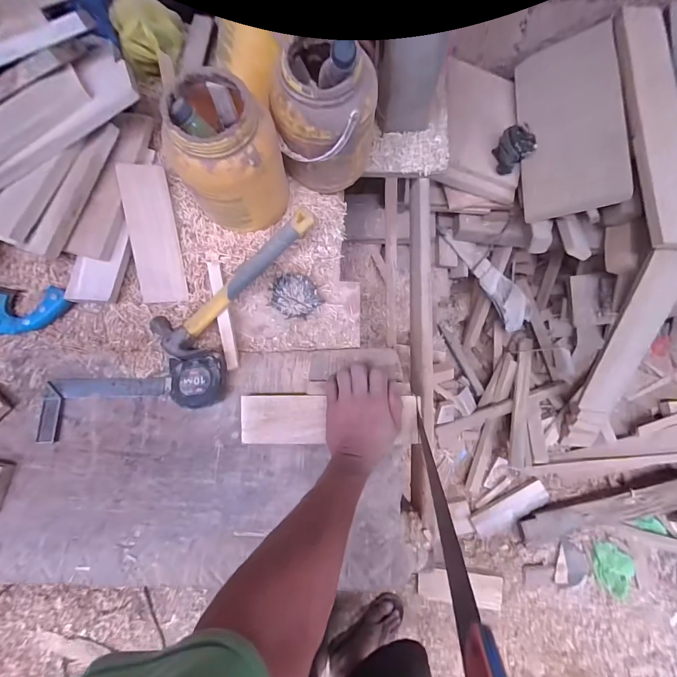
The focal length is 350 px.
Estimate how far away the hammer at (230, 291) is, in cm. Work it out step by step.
Opposite edges: (160, 339), (314, 223)
Physical span across the line of sight ≈ 32.4 cm
Span in the image = √((314 - 160)² + (339 - 223)²) = 193 px
Distance = focal length × physical span / span in the image = 350 × 32.4 / 193 = 58.8 cm
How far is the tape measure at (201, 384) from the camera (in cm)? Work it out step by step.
Opposite edges: (170, 380), (227, 380)
Physical span across the line of sight ≈ 9.0 cm
Span in the image = 227 - 170 = 57 px
Distance = focal length × physical span / span in the image = 350 × 9.0 / 57 = 55.3 cm
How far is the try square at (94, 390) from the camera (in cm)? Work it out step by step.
Opposite edges: (43, 395), (167, 391)
Physical span across the line of sight ≈ 19.8 cm
Span in the image = √((167 - 43)² + (395 - 391)²) = 124 px
Distance = focal length × physical span / span in the image = 350 × 19.8 / 124 = 55.9 cm
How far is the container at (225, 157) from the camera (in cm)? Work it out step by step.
Opposite edges: (203, 67), (239, 232)
Physical span across the line of sight ≈ 25.9 cm
Span in the image = √((239 - 203)² + (232 - 67)²) = 169 px
Distance = focal length × physical span / span in the image = 350 × 25.9 / 169 = 53.6 cm
